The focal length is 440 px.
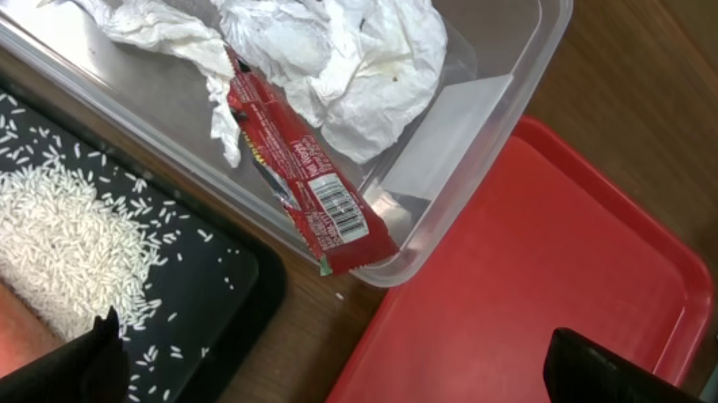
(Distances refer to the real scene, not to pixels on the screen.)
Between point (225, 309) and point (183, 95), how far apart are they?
13.5 centimetres

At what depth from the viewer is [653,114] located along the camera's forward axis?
1.320 feet

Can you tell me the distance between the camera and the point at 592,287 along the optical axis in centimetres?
38.5

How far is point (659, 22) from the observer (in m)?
0.399

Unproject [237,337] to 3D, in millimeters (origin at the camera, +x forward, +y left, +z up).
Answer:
(279, 79, -87)

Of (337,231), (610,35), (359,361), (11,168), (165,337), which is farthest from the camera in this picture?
(610,35)

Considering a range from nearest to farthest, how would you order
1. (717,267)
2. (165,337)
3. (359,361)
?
(165,337) < (359,361) < (717,267)

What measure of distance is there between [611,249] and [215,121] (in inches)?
13.57

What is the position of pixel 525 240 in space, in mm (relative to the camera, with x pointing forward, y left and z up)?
(357, -132, -31)

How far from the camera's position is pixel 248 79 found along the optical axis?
0.208 meters

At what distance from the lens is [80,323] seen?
0.800ft

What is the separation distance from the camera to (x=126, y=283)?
0.252 m

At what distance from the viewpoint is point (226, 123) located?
25.4cm

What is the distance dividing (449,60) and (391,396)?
0.787ft

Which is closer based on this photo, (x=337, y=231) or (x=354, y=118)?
(x=337, y=231)

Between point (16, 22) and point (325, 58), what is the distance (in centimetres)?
16.9

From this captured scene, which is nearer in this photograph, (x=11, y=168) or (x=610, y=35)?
(x=11, y=168)

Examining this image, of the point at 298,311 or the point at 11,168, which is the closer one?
the point at 11,168

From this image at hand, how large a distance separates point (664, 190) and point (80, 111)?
47.2 cm

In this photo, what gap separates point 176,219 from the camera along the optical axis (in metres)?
0.261

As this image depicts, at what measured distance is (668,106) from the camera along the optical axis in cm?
40.8

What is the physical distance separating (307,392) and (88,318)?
147mm

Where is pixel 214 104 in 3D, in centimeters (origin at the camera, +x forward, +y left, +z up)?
(26.3, 8.8, 5.9)
